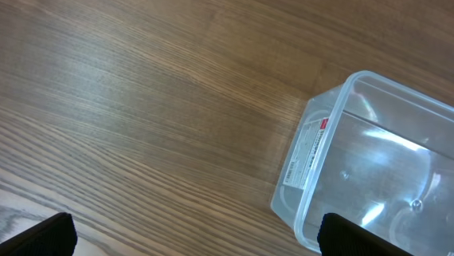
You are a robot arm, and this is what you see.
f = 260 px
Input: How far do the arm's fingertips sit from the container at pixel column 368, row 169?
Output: Something like 35.0 cm.
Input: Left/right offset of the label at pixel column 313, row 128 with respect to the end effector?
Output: 12.4 cm right, more or less.
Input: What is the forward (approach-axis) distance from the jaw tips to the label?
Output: Still 18.2 cm.
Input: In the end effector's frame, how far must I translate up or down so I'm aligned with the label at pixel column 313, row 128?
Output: In the gripper's frame, the vertical correction needed to align with the label at pixel column 313, row 128 is 4.5 cm down.
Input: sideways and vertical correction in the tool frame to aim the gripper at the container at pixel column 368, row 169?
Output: The gripper should go 23.4 cm right and 12.8 cm down.
